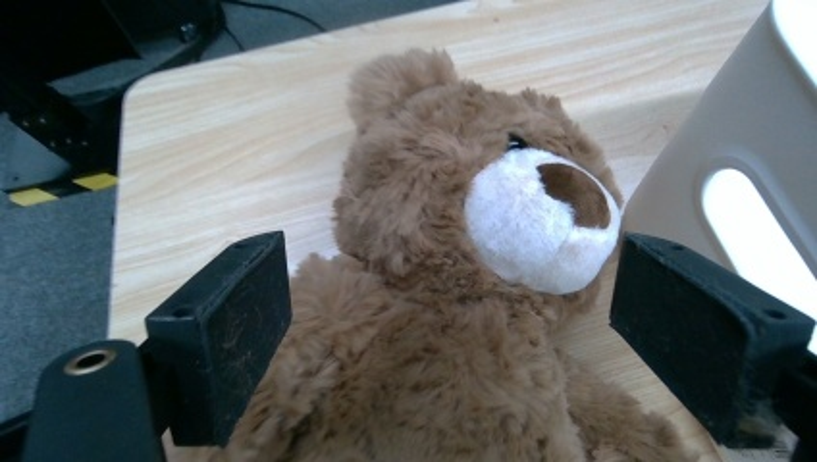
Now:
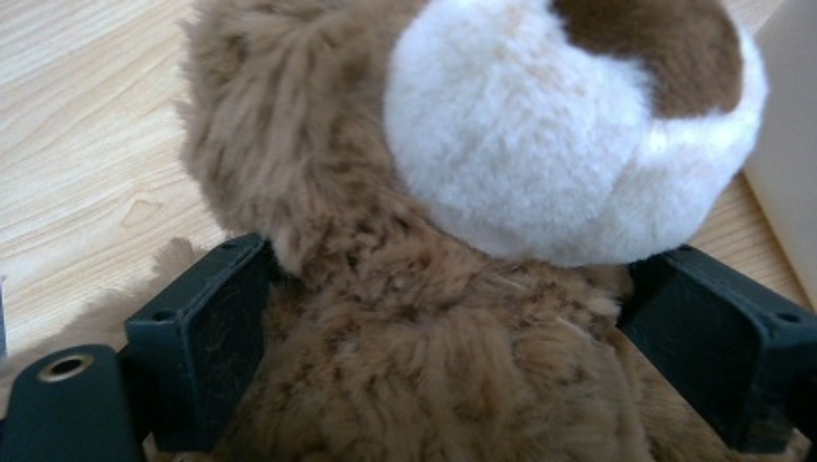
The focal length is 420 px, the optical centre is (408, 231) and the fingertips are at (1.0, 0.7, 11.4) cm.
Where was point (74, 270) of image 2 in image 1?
[172, 285]
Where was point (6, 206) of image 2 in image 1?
[124, 234]
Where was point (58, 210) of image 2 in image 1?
[166, 241]
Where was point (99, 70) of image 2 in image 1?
[211, 149]
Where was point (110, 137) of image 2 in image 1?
[213, 195]
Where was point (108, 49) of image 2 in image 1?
[220, 136]
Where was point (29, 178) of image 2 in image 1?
[147, 216]
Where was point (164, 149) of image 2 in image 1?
[252, 208]
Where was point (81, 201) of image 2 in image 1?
[185, 236]
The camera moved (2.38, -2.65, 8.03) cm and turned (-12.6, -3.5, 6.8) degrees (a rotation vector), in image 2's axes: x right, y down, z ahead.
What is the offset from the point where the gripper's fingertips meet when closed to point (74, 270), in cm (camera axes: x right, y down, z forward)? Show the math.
Match in image 1: (172, 285)
Lens distortion: small
With the camera's turn undone = (172, 285) rotated by (12.6, 3.5, -6.8) degrees = (209, 217)
Parallax in x = 209 - 74 = 135 px
Pixels from centre = 209 - 408 = -199 px
Depth = (focal length · move right - pixels from centre · move ahead) / parallax = (420 · 2.38 - (-199) · 8.03) / 135 = (999.6 - (-1597.97)) / 135 = 2597.57 / 135 = 19.2 cm
Right of the camera ≈ -15.5 cm
Down from the camera ≈ 1.8 cm
Offset = (right, down, depth) - fingertips = (-15.5, 1.8, 19.2) - (1.0, 0.7, 11.4) = (-16.5, 1.1, 7.8) cm
Would closing now pinch that exact spot? no
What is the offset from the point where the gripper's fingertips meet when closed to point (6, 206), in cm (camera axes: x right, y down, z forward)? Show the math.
Match in image 1: (124, 234)
Lens distortion: small
With the camera's turn undone = (124, 234) rotated by (12.6, 3.5, -6.8) degrees = (153, 174)
Parallax in x = 153 - 6 = 147 px
Pixels from centre = 153 - 408 = -255 px
Depth = (focal length · move right - pixels from centre · move ahead) / parallax = (420 · 2.38 - (-255) · 8.03) / 147 = (999.6 - (-2047.65)) / 147 = 3047.25 / 147 = 20.7 cm
Right of the camera ≈ -20.0 cm
Down from the camera ≈ -1.2 cm
Offset = (right, down, depth) - fingertips = (-20.0, -1.2, 20.7) - (1.0, 0.7, 11.4) = (-21.0, -1.9, 9.3) cm
Would closing now pinch that exact spot? no
